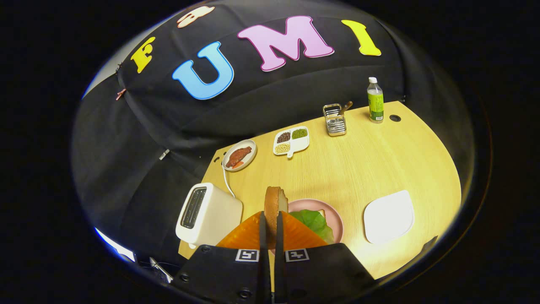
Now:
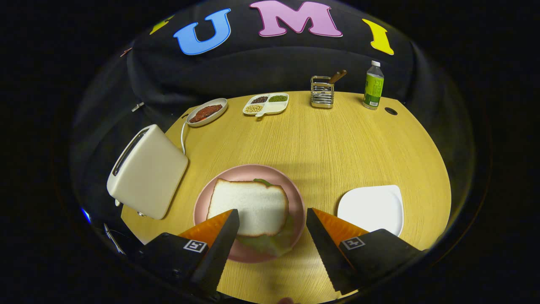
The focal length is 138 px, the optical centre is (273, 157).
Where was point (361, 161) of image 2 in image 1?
[377, 178]
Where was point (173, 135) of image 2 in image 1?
[213, 178]
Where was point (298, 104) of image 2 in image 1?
[317, 135]
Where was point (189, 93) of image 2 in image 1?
[212, 136]
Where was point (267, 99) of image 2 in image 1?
[290, 135]
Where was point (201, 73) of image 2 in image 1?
[219, 117]
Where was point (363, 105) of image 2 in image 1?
[371, 121]
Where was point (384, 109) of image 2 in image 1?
[389, 118]
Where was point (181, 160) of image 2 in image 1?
[237, 204]
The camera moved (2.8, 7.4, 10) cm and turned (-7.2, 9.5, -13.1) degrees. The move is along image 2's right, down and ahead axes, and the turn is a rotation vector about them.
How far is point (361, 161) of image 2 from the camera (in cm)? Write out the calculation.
In image 1: (377, 178)
Lens distortion: too large to triangulate
Depth by eye ≈ 25.6 cm
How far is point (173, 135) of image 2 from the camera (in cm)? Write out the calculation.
In image 1: (213, 178)
Lens distortion: too large to triangulate
Depth by eye ≈ 48.3 cm
